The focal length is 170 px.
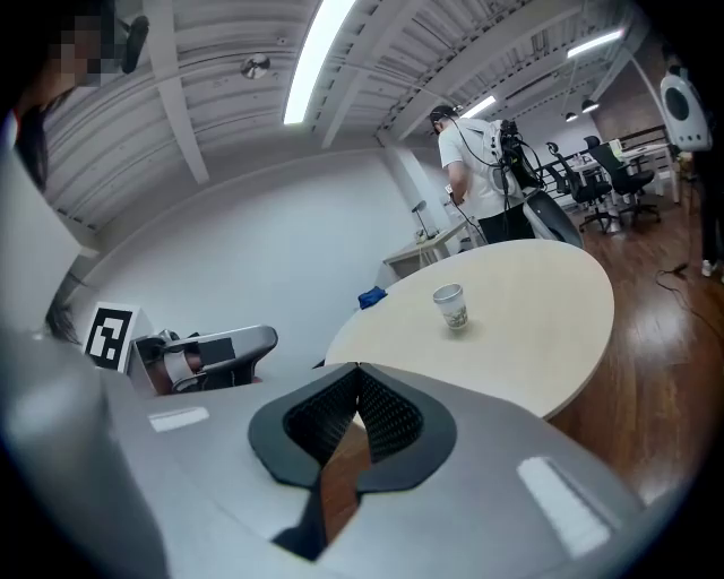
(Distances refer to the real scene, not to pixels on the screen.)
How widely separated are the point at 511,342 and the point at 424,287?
0.484 m

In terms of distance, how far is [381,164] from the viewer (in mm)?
2561

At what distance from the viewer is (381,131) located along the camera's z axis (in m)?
2.407

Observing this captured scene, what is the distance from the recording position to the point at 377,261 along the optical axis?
7.667 ft

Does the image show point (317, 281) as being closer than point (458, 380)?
No

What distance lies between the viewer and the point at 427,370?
0.313 m

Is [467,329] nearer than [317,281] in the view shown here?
Yes

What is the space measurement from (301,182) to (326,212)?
523mm

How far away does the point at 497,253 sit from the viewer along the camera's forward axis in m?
0.617

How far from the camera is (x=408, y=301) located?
0.679 metres

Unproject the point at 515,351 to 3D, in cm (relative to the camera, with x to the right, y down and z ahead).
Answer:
(26.8, 12.0, 23.1)

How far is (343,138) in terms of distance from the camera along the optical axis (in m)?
2.225

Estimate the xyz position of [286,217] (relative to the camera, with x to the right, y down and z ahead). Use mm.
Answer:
(-922, -792, 1863)

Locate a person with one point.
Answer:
(476, 170)

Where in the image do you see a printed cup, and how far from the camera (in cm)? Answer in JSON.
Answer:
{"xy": [449, 308], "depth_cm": 34.7}

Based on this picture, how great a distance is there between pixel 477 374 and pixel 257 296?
197.0 cm

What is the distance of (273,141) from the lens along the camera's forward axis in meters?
1.757

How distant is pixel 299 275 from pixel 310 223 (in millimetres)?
663

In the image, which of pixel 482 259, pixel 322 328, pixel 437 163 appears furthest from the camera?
pixel 437 163
